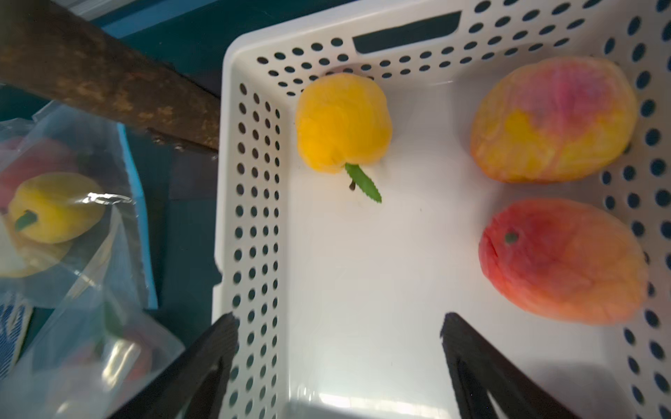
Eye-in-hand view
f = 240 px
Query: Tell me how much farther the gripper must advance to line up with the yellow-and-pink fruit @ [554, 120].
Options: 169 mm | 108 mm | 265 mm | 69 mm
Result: 69 mm
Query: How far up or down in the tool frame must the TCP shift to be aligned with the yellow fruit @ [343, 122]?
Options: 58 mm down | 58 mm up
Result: 58 mm up
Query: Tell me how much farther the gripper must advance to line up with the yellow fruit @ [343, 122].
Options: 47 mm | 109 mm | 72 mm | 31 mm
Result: 109 mm
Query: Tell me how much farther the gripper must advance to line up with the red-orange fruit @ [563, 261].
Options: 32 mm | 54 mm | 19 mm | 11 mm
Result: 32 mm
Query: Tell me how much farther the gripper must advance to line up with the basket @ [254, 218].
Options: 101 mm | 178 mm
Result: 101 mm
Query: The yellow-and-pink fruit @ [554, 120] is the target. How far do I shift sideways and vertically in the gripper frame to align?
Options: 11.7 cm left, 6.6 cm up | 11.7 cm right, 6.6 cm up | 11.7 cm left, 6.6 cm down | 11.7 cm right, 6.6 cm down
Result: 11.7 cm right, 6.6 cm up
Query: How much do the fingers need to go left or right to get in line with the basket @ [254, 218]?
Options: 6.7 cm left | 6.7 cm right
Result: 6.7 cm left
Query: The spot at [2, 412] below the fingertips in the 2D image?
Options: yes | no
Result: yes
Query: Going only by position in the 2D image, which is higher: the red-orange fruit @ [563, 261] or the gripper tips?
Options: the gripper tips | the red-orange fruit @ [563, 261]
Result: the red-orange fruit @ [563, 261]
